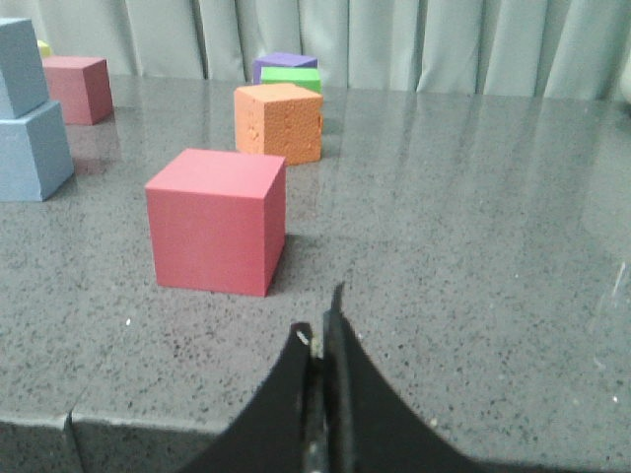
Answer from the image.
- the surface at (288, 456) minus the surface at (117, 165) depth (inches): -14.4
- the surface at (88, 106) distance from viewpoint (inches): 20.5
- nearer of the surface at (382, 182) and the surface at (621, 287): surface at (621, 287)
